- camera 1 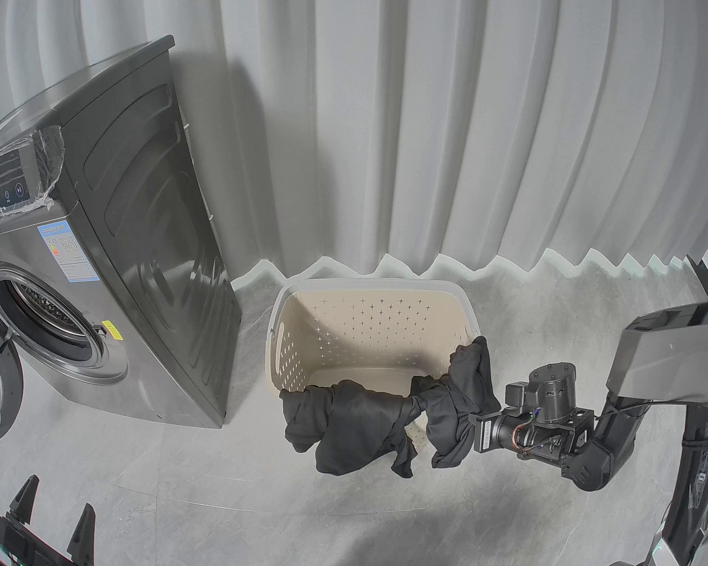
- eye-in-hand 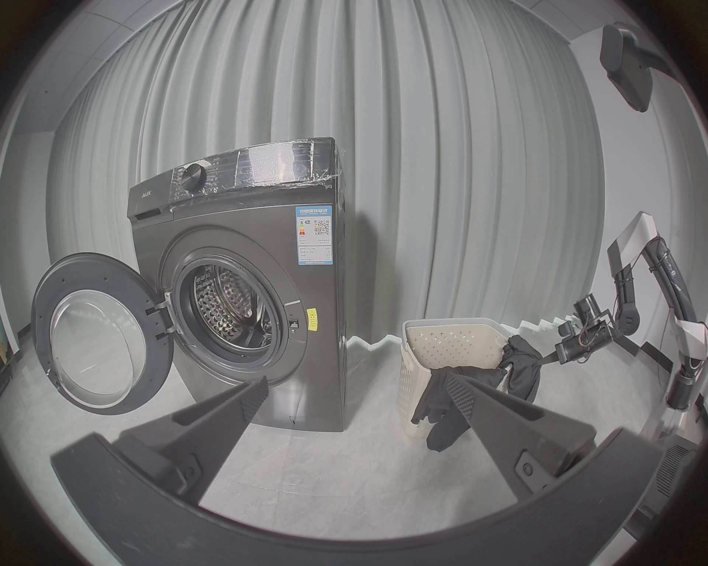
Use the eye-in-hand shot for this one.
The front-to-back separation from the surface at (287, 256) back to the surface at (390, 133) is thirty-eight centimetres.
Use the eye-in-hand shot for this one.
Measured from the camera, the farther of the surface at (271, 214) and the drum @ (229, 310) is the drum @ (229, 310).
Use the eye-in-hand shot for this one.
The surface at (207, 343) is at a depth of forty-eight centimetres.
